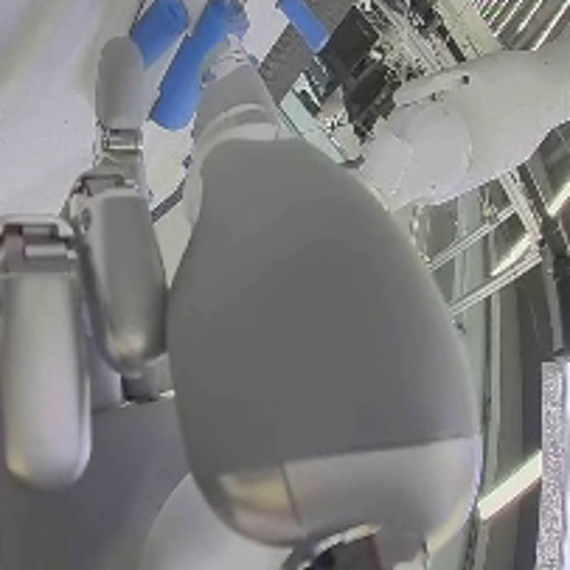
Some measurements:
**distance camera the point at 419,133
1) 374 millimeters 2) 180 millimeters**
1)

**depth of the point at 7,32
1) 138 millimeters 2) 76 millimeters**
2)

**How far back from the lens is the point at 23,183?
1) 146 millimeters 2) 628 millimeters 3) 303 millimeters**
1)

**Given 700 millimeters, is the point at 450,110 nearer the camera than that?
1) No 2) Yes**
2)

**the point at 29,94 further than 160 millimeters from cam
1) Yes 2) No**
2)

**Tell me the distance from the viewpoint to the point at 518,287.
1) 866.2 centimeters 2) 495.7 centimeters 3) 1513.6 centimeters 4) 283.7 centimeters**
4)

